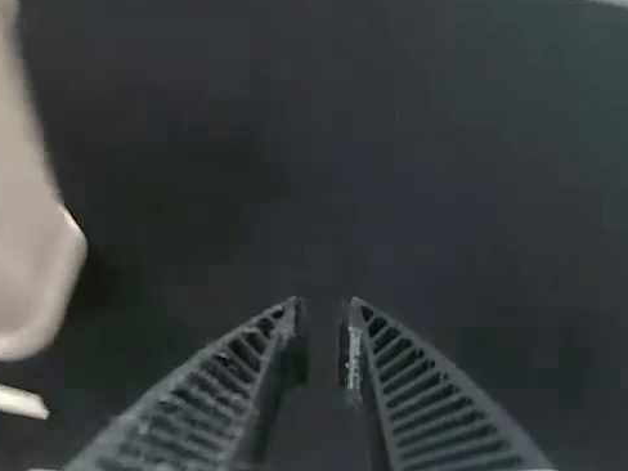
Q1. Which is closest to the camera between the spot at pixel (84, 420) and the spot at pixel (561, 18)? Return JSON.
A1. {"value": "spot at pixel (84, 420)"}

Q2. Camera-to-spot at pixel (107, 308) range? Report lengths in cm. Round it. Return JSON.
A2. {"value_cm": 26}

Q3. how far away is the spot at pixel (270, 299) from the camera in this shot
Report lengths in cm. Round it. Return JSON.
A3. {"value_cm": 28}

Q4. Is the spot at pixel (387, 440) nearer the camera than the spot at pixel (403, 246), or is it the reverse? Return JSON.
A4. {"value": "spot at pixel (387, 440)"}

Q5. Give the depth of the spot at pixel (623, 184) relative to the camera. Report lengths in cm. Round it. Return JSON.
A5. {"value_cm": 34}

